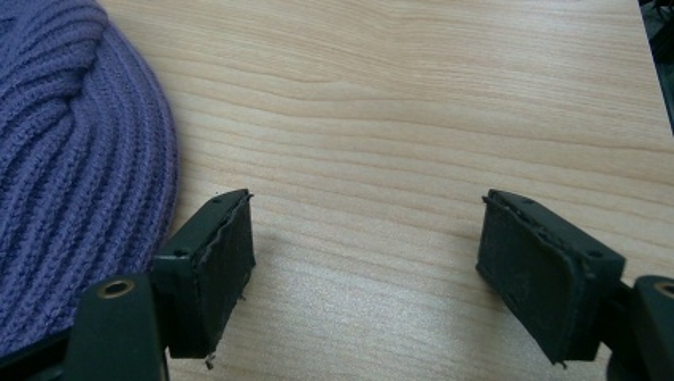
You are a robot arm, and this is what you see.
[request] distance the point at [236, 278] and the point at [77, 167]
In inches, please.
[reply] ~2.6 inches.
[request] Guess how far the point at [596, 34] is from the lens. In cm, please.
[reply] ~15.6 centimeters.
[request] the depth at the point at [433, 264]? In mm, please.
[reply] ~104 millimeters.
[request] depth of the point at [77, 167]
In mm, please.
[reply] ~102 millimeters.
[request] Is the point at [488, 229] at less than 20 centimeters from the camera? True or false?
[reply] True.
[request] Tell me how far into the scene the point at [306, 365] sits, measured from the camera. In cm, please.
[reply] ~9.1 centimeters.
